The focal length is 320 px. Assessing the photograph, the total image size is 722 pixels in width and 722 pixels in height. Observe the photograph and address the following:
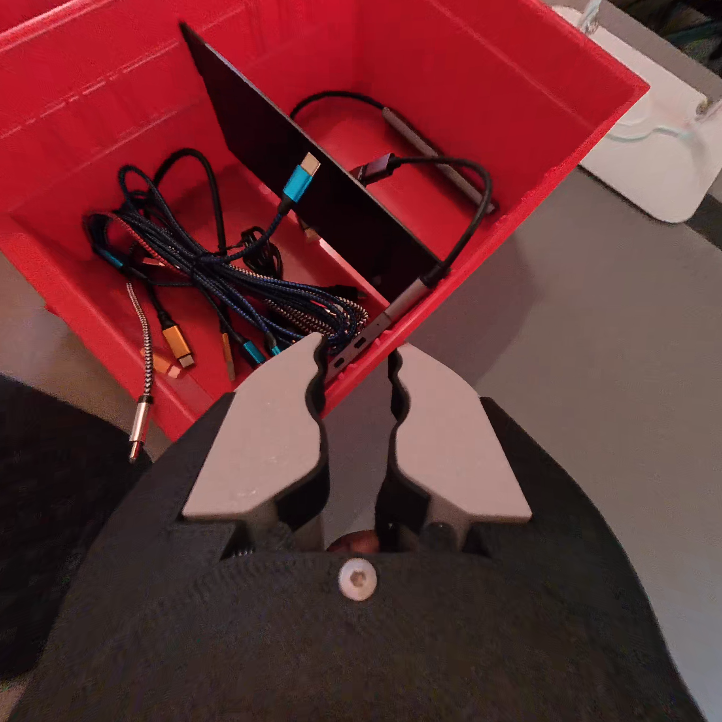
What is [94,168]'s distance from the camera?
181mm

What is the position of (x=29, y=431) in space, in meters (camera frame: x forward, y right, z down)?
(0.173, -0.181, 0.039)

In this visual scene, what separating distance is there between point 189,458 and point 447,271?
124 millimetres

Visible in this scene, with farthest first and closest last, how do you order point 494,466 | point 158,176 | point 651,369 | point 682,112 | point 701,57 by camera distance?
point 701,57 > point 682,112 > point 651,369 > point 158,176 > point 494,466

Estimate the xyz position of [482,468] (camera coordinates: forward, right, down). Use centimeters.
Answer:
(7.3, 2.8, 2.5)

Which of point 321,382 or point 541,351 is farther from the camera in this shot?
point 541,351

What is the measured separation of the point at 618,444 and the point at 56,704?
0.289m

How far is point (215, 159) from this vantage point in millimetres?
231

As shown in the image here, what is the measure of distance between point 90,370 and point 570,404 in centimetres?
32.6

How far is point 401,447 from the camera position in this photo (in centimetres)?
7.8

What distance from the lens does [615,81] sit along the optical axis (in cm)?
17.0

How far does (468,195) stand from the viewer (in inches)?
10.12

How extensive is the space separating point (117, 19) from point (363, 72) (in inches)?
7.04

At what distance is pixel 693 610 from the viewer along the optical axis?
8.03 inches

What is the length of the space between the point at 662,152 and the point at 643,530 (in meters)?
0.325

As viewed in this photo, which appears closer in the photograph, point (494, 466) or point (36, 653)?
point (494, 466)

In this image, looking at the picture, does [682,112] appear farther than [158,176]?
Yes

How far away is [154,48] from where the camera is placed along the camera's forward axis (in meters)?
0.165

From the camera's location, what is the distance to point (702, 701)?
0.192 m

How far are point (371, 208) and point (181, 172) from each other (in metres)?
0.153

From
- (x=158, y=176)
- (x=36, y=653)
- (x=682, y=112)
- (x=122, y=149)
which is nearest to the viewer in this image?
(x=36, y=653)

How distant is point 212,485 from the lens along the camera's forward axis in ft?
0.223

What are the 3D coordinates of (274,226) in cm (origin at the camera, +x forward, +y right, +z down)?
(18.4, -5.0, -7.8)
